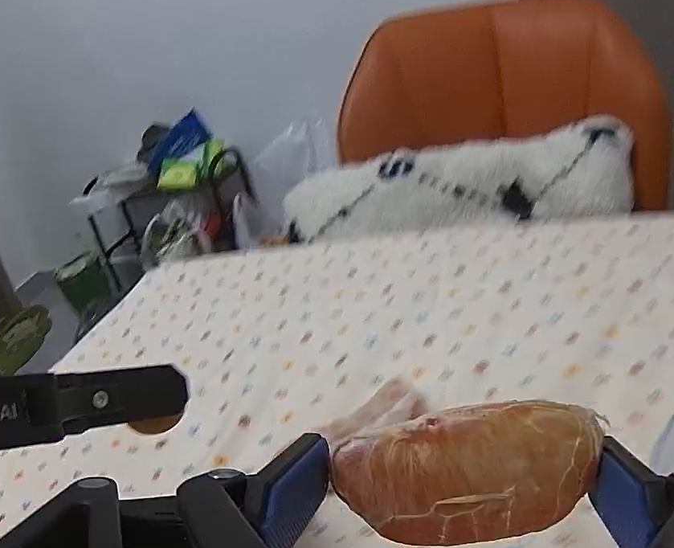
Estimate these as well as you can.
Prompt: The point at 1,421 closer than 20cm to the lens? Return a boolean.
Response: true

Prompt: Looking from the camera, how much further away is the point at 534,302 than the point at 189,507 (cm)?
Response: around 28.8cm

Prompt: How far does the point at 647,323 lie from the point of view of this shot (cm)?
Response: around 32.2cm

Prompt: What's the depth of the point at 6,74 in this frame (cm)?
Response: around 227.5cm

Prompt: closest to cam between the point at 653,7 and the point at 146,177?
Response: the point at 653,7

